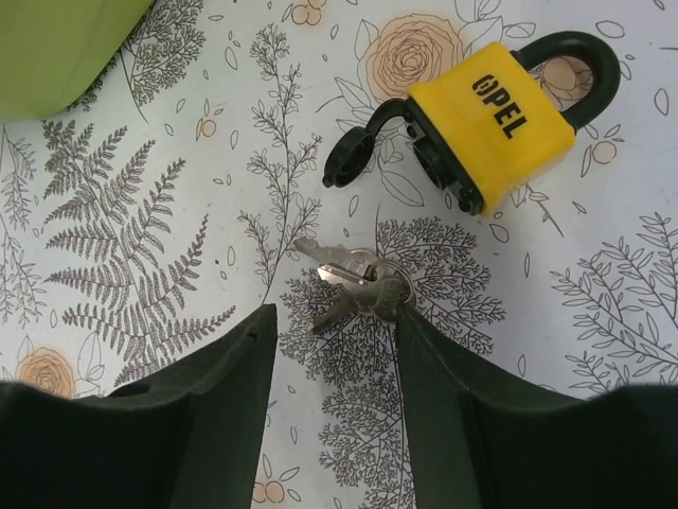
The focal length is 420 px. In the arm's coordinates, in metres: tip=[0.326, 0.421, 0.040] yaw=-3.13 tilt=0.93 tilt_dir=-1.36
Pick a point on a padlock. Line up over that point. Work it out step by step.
Padlock: pixel (485, 129)
Spot straight below the gripper: (349, 308)
Offset right in the image ≈ 0.051 m
Offset up in the image ≈ 0.057 m
Image right, in the arm's axes = (cos(yaw), sin(yaw)) = (cos(-3.13), sin(-3.13)) = (-1.000, -0.012)
Image up, in the arm's axes = (-sin(yaw), cos(yaw)) = (0.012, -1.000)
Move = offset right × image right + offset up × image up = 0.051 × (-1.000, -0.012) + 0.057 × (0.012, -1.000) = (-0.050, -0.058) m
New position = tip + move = (0.326, 0.421) + (-0.050, -0.058) = (0.276, 0.363) m
Length of the move = √((-0.050)² + (-0.058)²) = 0.077 m
Lined up before moving (within 0.02 m)? 0.077 ≥ 0.02, so no
